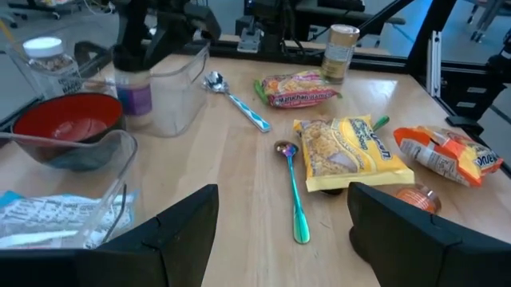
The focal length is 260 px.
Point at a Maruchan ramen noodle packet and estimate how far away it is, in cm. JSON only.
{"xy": [457, 158], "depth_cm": 30.4}
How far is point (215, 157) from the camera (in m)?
0.363
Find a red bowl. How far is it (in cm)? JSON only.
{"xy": [75, 118], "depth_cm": 33.9}
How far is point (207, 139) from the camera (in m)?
0.393
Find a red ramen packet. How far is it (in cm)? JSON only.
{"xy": [299, 90], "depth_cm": 45.5}
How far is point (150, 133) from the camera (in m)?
0.393
